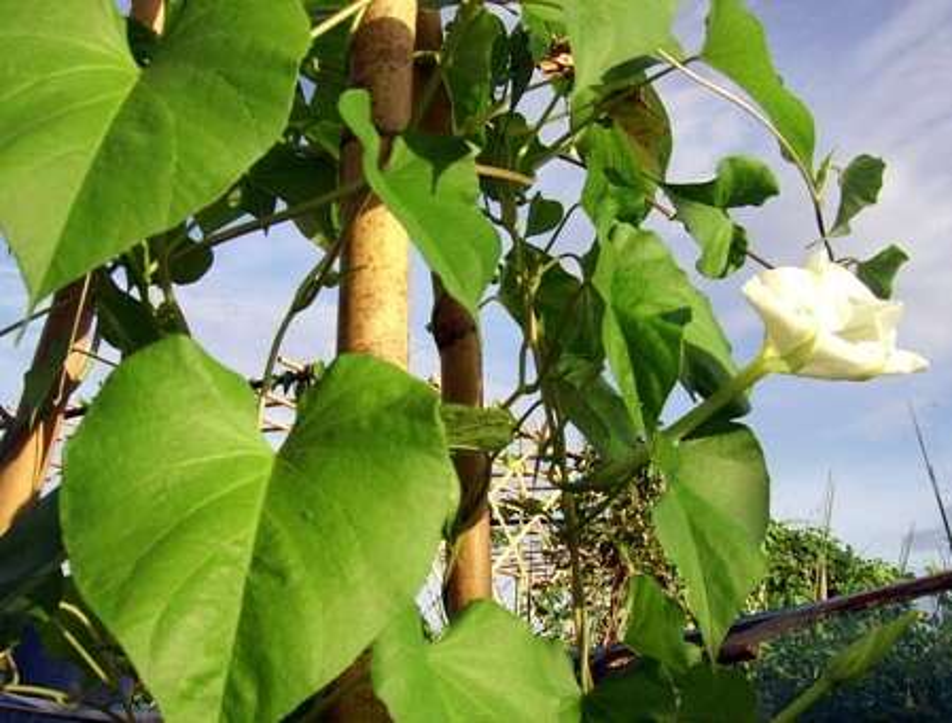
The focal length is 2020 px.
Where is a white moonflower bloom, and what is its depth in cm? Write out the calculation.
Pixel: (827, 323)
Opposite edges: (747, 283), (925, 367)
Size in pixels = √((925 − 747)² + (367 − 283)²) = 197 px
Physical size ≈ 9.1 cm
Distance from the camera = focal length × physical size ÷ size in pixels = 2020 × 9.1 ÷ 197 = 93.3 cm
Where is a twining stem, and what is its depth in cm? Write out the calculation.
Pixel: (554, 439)
Opposite edges: (507, 194), (592, 685)
Size in pixels = √((592 − 507)² + (685 − 194)²) = 498 px
Physical size ≈ 27.0 cm
Distance from the camera = focal length × physical size ÷ size in pixels = 2020 × 27.0 ÷ 498 = 109.5 cm
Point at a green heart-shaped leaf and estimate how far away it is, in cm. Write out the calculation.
Pixel: (715, 522)
Opposite edges: (713, 429), (715, 658)
Size in pixels = √((715 − 713)² + (658 − 429)²) = 229 px
Physical size ≈ 10.9 cm
Distance from the camera = focal length × physical size ÷ size in pixels = 2020 × 10.9 ÷ 229 = 96.1 cm
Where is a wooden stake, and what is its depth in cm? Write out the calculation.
Pixel: (459, 376)
Opposite edges: (429, 11), (476, 596)
Size in pixels = √((476 − 429)² + (596 − 11)²) = 587 px
Physical size ≈ 31.1 cm
Distance from the camera = focal length × physical size ÷ size in pixels = 2020 × 31.1 ÷ 587 = 107.0 cm
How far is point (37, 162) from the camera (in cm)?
76.3
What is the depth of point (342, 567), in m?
0.779
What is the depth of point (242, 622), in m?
0.762
